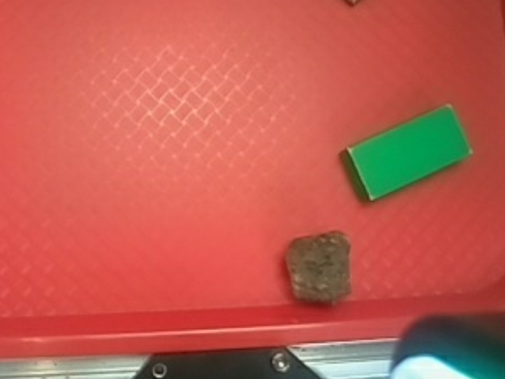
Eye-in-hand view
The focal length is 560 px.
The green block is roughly 3cm across.
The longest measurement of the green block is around 6cm.
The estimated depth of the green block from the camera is 28cm.
